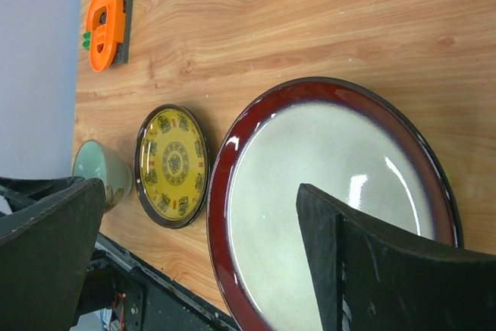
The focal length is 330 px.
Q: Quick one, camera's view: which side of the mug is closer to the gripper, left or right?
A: right
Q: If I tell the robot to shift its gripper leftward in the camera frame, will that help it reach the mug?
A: yes
